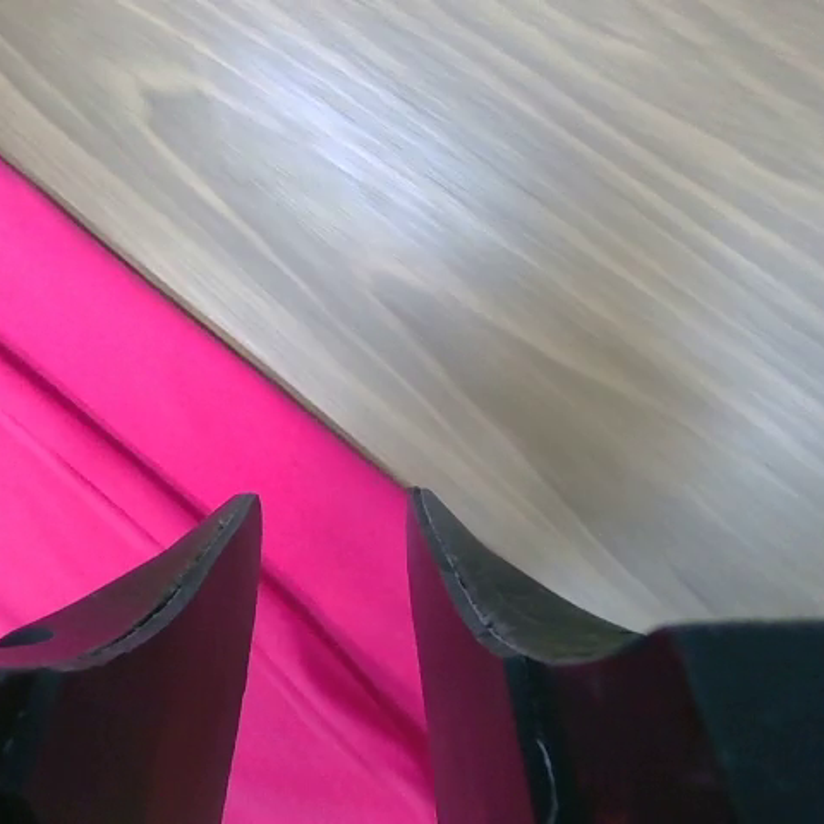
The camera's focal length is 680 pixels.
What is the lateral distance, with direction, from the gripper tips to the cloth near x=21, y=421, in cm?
Something like 13.5 centimetres to the left.
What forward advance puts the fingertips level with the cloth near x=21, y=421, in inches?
4.0 inches or so.
